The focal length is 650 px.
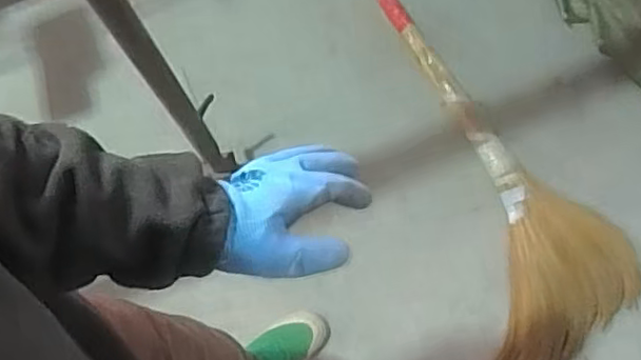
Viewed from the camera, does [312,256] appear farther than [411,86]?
No

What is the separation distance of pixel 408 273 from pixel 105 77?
847 millimetres

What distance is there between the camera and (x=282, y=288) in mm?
1380

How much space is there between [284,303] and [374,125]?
0.456 meters

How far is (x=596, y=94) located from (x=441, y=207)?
0.472 m

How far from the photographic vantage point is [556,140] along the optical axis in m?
1.497

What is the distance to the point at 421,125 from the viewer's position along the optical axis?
147.2 centimetres

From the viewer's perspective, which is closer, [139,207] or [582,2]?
[139,207]

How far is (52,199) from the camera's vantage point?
1.312ft

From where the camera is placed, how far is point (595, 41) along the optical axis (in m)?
1.521

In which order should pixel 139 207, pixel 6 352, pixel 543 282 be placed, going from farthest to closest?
pixel 543 282 → pixel 139 207 → pixel 6 352

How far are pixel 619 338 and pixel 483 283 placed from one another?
1.018 ft

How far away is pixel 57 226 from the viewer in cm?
40.3

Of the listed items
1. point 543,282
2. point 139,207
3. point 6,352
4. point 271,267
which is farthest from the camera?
point 543,282

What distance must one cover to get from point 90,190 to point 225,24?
125.6 cm

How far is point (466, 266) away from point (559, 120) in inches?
16.91

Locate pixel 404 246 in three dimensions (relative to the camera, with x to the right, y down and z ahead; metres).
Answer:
(0.185, 0.148, 1.409)

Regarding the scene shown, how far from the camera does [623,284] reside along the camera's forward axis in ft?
4.237

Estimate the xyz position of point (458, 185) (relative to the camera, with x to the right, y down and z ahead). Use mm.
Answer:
(304, 14, 1419)

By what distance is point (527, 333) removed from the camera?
132.4cm

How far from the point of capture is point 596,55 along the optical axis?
59.70 inches

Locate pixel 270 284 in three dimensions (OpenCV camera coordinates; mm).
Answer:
(-106, 225, 1383)

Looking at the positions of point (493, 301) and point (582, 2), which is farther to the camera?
point (582, 2)
